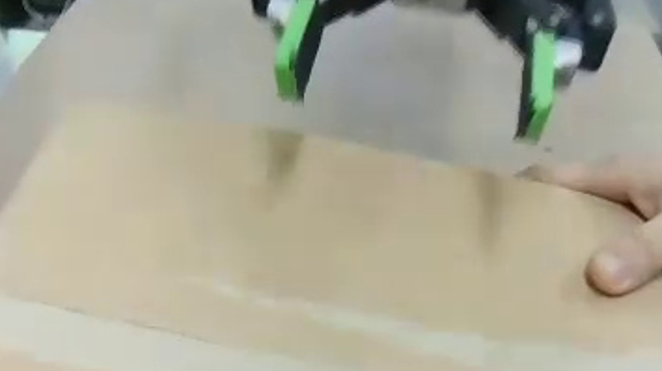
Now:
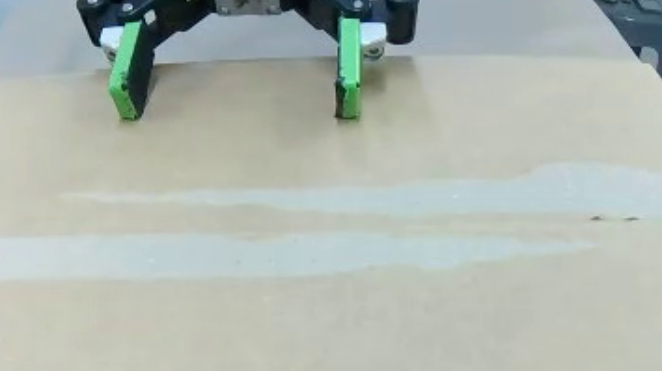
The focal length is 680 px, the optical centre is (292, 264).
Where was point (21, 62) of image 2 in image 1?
[108, 31]
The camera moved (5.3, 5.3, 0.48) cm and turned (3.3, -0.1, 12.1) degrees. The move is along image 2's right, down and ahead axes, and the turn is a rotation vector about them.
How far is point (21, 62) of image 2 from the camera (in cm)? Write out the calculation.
Match in image 1: (108, 31)
Lens distortion: too large to triangulate
Depth by eye ≈ 60.5 cm
